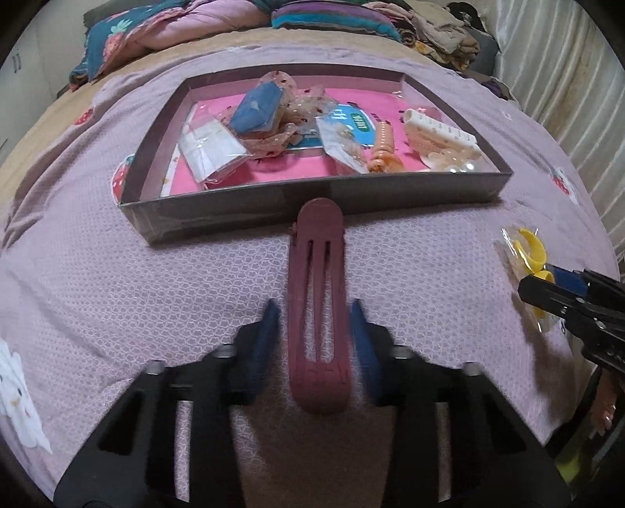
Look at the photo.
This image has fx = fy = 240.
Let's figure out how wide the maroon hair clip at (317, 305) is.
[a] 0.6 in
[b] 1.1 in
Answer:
b
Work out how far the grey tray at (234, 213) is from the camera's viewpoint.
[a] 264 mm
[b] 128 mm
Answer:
b
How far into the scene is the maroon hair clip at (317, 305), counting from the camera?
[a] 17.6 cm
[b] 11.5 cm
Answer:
b
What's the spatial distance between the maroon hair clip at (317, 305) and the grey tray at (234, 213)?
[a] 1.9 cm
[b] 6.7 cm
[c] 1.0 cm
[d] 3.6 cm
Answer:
b
